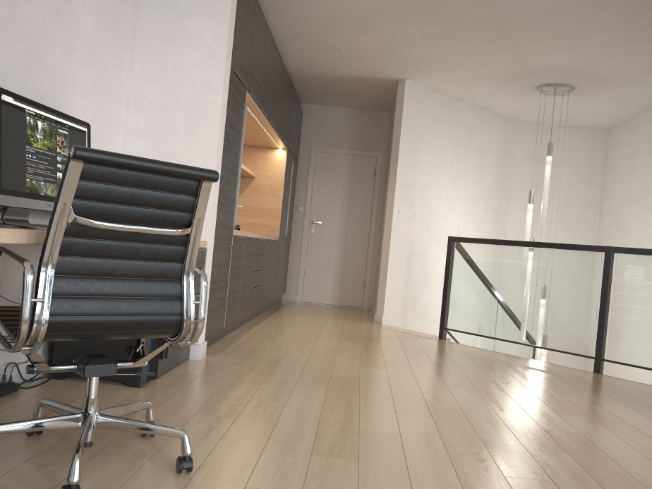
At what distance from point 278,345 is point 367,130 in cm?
446

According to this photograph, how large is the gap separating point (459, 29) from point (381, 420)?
3.60m

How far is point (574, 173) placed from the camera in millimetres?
8323

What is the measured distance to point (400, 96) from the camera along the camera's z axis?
22.7 ft

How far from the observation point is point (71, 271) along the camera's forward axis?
185 centimetres

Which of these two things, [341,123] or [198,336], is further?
[341,123]

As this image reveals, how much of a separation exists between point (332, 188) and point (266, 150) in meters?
1.46

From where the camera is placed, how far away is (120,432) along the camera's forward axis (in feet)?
7.89

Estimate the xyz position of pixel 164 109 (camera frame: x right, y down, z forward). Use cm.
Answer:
(-102, -86, 397)

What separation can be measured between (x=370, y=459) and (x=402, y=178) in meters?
4.87

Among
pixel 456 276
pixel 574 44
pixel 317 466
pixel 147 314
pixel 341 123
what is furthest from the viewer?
pixel 341 123

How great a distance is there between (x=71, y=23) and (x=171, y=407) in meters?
1.97

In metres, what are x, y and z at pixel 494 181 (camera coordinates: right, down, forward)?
(2.20, -0.82, 8.12)

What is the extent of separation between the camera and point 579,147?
8.32 meters

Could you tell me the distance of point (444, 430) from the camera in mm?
2840

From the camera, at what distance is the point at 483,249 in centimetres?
576

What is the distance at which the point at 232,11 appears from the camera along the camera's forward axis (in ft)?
13.2

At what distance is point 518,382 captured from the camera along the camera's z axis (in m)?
4.17

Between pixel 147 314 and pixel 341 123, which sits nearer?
pixel 147 314

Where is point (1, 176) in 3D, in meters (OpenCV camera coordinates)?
(-1.27, -0.27, 2.47)

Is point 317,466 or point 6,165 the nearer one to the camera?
point 317,466

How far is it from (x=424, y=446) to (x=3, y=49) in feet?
7.89

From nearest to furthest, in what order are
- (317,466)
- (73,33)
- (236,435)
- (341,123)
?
(317,466) → (236,435) → (73,33) → (341,123)
